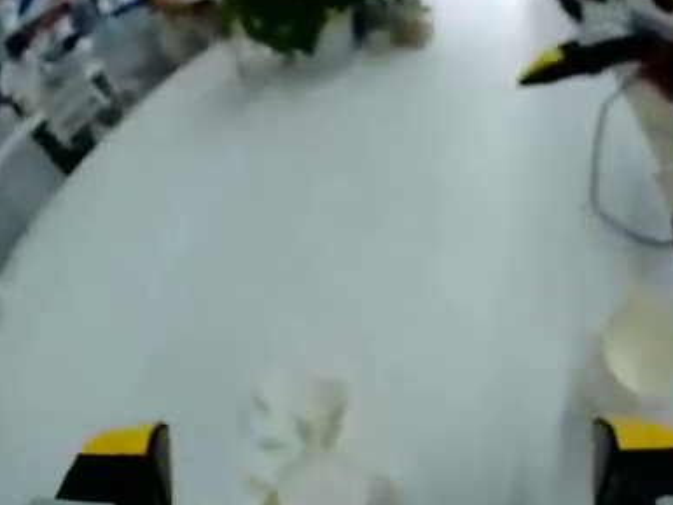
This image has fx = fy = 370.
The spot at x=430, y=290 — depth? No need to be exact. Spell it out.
thirty-six centimetres
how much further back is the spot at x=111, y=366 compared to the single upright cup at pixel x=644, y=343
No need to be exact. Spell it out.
twenty-four centimetres
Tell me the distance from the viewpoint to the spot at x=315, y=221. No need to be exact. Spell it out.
forty-seven centimetres
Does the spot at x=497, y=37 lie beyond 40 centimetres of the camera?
yes
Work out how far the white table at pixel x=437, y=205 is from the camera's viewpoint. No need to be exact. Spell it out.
forty-four centimetres
